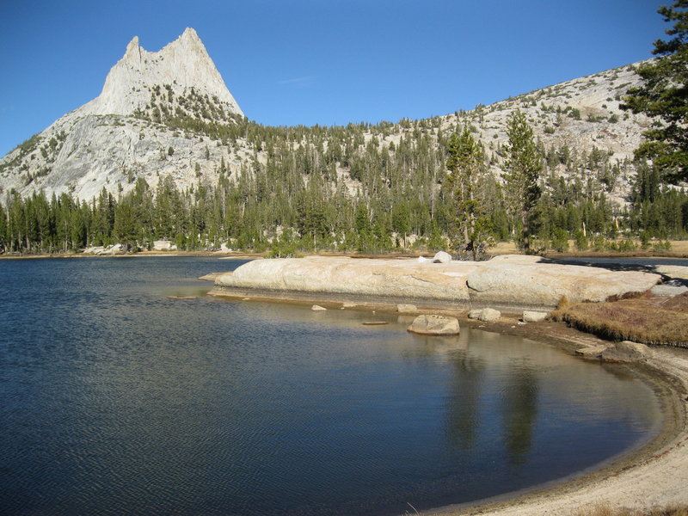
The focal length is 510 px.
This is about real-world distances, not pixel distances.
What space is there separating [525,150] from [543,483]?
2344 inches

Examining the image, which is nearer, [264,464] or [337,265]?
[264,464]

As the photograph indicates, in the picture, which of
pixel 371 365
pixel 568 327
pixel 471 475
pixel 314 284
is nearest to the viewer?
pixel 471 475

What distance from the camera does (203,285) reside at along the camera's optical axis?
183ft

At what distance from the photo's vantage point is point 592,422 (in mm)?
14625

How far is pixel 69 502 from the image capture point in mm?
10664

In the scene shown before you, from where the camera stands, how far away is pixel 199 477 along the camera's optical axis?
1162 cm

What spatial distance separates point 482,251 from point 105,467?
49.2 meters

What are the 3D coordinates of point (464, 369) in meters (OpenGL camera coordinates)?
(5.00, -4.61, -21.05)

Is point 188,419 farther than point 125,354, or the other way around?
point 125,354

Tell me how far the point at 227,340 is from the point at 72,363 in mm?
7535

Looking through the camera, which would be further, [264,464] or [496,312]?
[496,312]

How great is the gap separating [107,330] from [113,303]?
550 inches

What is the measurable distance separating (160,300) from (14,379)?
82.6ft

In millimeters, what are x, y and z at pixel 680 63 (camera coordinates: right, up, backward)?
(18691, 10813, -28234)

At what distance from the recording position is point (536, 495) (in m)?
10.3

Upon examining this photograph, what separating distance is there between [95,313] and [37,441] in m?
26.7

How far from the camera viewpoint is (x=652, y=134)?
1152 inches

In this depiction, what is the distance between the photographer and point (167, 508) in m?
10.3

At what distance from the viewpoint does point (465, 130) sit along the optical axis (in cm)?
5609

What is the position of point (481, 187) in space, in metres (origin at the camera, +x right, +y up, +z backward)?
(14.68, 7.50, -54.44)

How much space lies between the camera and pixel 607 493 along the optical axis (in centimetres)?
994

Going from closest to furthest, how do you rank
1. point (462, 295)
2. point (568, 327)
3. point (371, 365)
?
point (371, 365) → point (568, 327) → point (462, 295)
